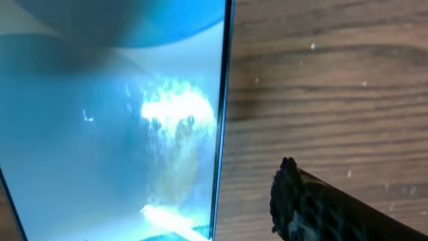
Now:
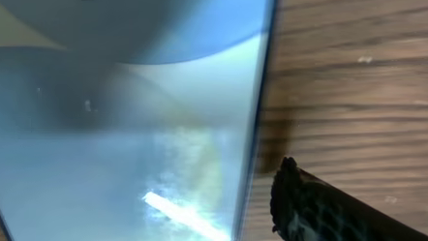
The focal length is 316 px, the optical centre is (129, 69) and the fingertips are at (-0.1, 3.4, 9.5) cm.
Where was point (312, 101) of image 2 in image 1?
[271, 83]
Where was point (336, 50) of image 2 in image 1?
[289, 39]
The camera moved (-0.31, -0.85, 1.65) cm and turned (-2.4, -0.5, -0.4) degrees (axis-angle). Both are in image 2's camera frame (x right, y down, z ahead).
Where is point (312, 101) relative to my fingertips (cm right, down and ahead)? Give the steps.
In image 1: (271, 83)
Lens distortion: small
Corrected for the turn = (271, 83) rotated by (2.4, 0.5, 0.4) degrees = (274, 71)
Shift in x = 274 - 312 = -38 px
Pixels from centre = 274 - 129 = 145 px
Depth = (focal length · move right - pixels from centre · move ahead) / shift = (316 · (-0.31) - 145 · 1.65) / (-38) = (-97.96 - 239.25) / (-38) = -337.21 / (-38) = 8.9 cm
Right of the camera = (x - centre x) · depth / focal length = (312 - 129) · 8.9 / 316 = 5.2 cm
Down from the camera = (y - centre y) · depth / focal length = (101 - 69) · 8.9 / 316 = 0.9 cm
From the fingertips = (right, down, depth) - fingertips = (5.2, 0.9, 8.9) - (-0.1, 3.4, 9.5) = (5.3, -2.5, -0.6) cm
Is that point where the fingertips would close? no
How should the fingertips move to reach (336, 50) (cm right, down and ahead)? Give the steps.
In image 1: (289, 39)
Lens distortion: small
Corrected for the turn = (289, 39) rotated by (2.4, 0.5, 0.4) degrees = (294, 27)
Shift in x = 294 - 336 = -42 px
Pixels from centre = 294 - 129 = 165 px
Depth = (focal length · move right - pixels from centre · move ahead) / shift = (316 · (-0.31) - 165 · 1.65) / (-42) = (-97.96 - 272.25) / (-42) = -370.21 / (-42) = 8.8 cm
Right of the camera = (x - centre x) · depth / focal length = (336 - 129) · 8.8 / 316 = 5.8 cm
Down from the camera = (y - centre y) · depth / focal length = (50 - 69) · 8.8 / 316 = -0.5 cm
From the fingertips = (right, down, depth) - fingertips = (5.8, -0.5, 8.8) - (-0.1, 3.4, 9.5) = (5.9, -3.9, -0.7) cm
Is that point where the fingertips would close? no
